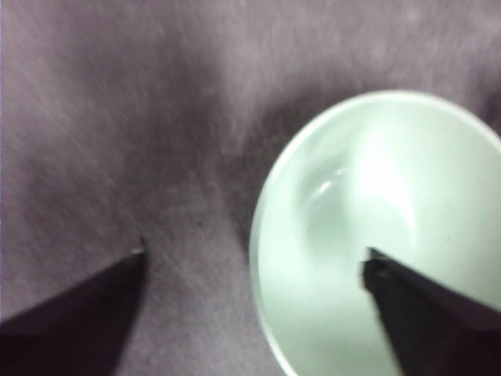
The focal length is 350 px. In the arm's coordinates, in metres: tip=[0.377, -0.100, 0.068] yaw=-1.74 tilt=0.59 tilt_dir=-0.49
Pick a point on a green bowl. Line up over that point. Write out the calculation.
Green bowl: pixel (394, 171)
Where the gripper would land: (253, 260)
Error right in the picture ≈ 0.088 m
Error up in the picture ≈ 0.048 m
Picture right, in the arm's axes = (cos(yaw), sin(yaw)) = (cos(-1.74), sin(-1.74)) = (-0.168, -0.986)
Picture up, in the arm's axes = (-sin(yaw), cos(yaw)) = (0.986, -0.168)
Move = error right · picture right + error up · picture up = 0.088 · (-0.168, -0.986) + 0.048 · (0.986, -0.168) = (0.033, -0.095) m
Target = tip + move = (0.377, -0.100) + (0.033, -0.095) = (0.410, -0.195) m
Distance to move = √(0.033² + (-0.095)²) = 0.101 m
Lined up already (within 0.02 m)? 0.101 ≥ 0.02, so no
